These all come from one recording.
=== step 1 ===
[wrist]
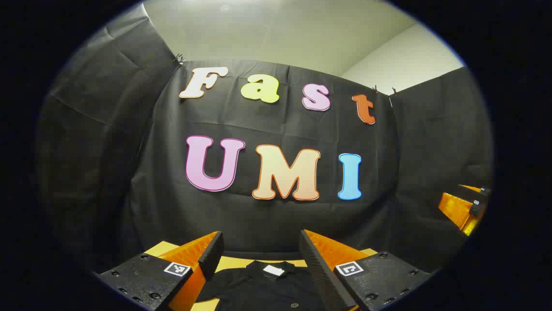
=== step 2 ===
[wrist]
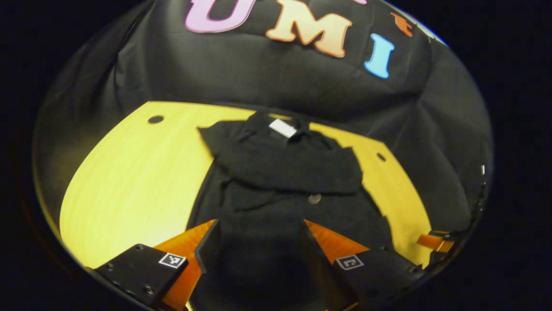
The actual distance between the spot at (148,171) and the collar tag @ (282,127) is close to 344 millimeters.
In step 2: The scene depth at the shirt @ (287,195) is 233 millimeters.
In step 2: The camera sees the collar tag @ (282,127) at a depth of 415 millimeters.
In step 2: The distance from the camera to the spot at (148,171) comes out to 195 millimeters.
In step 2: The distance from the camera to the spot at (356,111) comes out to 663 millimeters.
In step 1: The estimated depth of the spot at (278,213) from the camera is 660 millimeters.
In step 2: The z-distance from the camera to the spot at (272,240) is 171 millimeters.
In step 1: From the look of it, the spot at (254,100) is 779 millimeters from the camera.
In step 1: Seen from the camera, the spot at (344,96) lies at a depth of 866 millimeters.
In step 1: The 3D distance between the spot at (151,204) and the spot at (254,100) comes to 860 millimeters.
